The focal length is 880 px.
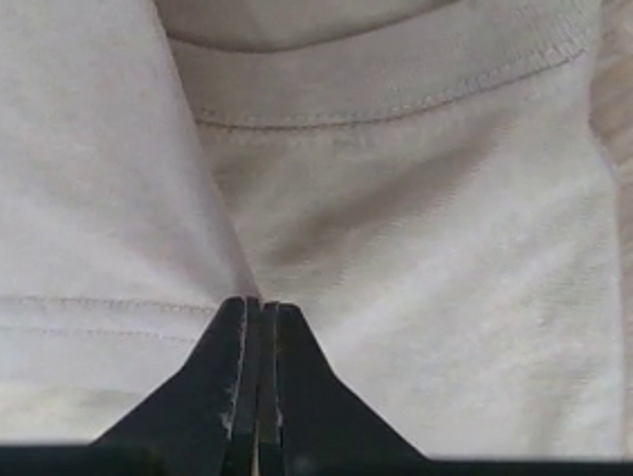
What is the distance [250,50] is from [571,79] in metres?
0.062

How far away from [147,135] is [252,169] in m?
0.036

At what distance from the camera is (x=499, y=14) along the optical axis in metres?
0.151

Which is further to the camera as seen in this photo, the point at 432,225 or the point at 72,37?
the point at 432,225

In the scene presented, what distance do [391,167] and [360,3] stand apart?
33 mm

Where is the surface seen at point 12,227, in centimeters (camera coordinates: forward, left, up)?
(17.8, 6.3, 0.2)

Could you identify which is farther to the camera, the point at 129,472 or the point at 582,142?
the point at 582,142

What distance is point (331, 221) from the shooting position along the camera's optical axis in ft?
0.616

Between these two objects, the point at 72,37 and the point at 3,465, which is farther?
the point at 72,37

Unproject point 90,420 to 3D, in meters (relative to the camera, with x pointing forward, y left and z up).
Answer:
(0.215, 0.056, -0.045)

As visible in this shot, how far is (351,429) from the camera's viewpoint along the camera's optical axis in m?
0.090

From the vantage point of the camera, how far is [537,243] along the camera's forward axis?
0.178 metres

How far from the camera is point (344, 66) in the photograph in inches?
6.71

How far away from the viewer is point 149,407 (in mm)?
94

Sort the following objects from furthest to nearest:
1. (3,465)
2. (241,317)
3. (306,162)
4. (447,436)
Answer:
(447,436) → (306,162) → (241,317) → (3,465)

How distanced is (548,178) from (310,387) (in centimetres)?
8.3

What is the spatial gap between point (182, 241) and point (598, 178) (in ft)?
0.259

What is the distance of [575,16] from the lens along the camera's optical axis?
0.478 ft

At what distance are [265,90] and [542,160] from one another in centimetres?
5.6

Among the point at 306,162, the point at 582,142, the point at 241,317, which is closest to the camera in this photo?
the point at 241,317

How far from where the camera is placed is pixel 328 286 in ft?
0.640

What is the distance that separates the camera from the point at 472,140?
0.165 metres

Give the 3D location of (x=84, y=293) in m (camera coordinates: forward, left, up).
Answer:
(0.186, 0.050, -0.012)
